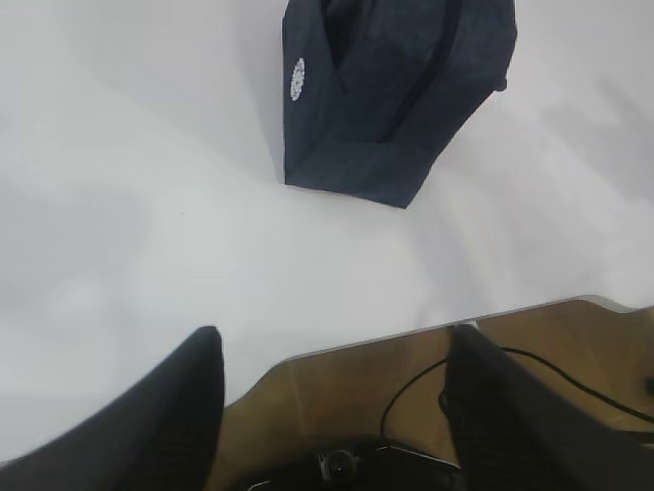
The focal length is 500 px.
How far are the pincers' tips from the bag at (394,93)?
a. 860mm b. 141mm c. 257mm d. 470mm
c
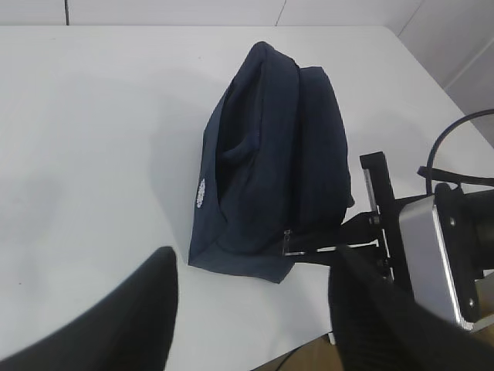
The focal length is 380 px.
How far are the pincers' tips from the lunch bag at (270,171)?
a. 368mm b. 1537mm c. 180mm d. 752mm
c
